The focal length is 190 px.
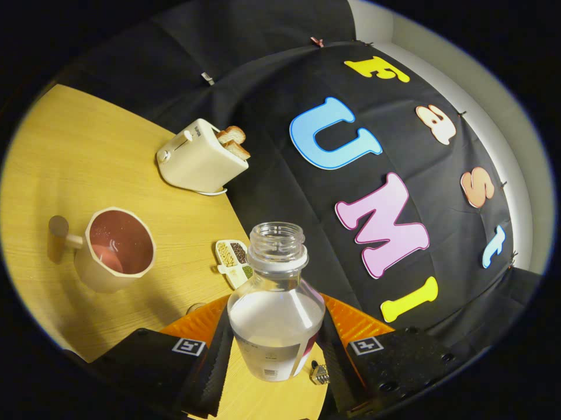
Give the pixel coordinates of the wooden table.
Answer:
[70, 158]

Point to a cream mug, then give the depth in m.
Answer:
[115,249], 0.177 m

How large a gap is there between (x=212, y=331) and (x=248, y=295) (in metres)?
0.034

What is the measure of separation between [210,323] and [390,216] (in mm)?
664

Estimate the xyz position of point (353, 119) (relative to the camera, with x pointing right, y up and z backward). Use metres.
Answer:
(0.285, 0.413, -0.637)

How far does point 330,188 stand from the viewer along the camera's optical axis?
63.3 centimetres

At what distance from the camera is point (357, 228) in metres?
0.609

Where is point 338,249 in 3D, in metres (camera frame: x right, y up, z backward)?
(0.195, -0.152, -0.616)

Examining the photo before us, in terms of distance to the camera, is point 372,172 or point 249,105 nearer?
point 372,172

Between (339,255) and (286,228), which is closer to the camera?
(286,228)

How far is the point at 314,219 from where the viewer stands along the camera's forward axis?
0.635m

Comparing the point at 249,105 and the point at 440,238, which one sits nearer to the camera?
the point at 440,238

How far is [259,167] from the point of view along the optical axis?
680 mm

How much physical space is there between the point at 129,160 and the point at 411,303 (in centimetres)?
107.4

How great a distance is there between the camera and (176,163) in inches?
14.02

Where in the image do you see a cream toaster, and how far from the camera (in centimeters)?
(201, 158), 37.2 centimeters

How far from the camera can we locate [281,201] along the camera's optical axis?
65.7cm

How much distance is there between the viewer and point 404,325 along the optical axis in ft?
1.808

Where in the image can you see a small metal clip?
(319,374)

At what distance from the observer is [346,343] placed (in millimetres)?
66

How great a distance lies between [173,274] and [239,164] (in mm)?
349
